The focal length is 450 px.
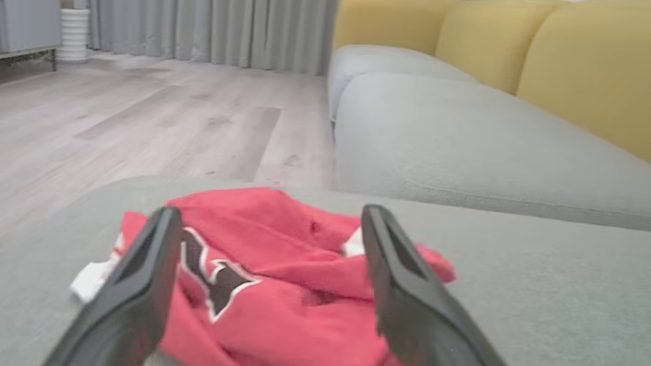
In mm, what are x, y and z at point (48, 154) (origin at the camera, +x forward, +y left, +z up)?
(1430, 941, 99)

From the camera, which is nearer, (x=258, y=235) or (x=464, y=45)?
(x=258, y=235)

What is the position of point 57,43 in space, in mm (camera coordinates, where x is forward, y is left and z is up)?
(2600, 1649, 868)

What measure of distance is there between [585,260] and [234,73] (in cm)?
326.1

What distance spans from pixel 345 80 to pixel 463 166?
1.204 meters

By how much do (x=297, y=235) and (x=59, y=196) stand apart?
1126 millimetres

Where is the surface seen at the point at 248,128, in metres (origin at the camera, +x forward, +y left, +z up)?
(2.047, 0.351, 0.250)

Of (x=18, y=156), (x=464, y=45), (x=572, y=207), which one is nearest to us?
(x=572, y=207)

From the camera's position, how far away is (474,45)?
214.2cm

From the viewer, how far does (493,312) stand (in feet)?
1.050

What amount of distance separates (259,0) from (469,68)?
81.89 inches

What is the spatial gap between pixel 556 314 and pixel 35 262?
381mm

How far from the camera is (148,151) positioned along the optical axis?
1.590 meters

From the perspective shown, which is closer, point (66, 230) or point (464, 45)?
point (66, 230)

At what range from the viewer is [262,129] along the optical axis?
2045mm

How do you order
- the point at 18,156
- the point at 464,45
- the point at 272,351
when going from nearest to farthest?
the point at 272,351 < the point at 18,156 < the point at 464,45

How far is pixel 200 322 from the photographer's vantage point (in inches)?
9.13

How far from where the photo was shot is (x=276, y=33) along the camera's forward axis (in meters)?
3.680

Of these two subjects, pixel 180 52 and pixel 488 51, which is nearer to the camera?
pixel 488 51

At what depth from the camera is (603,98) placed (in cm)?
120.4

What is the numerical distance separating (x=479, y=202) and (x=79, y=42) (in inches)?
122.83

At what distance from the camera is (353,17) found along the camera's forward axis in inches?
112.29

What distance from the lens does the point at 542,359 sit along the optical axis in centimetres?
28.4
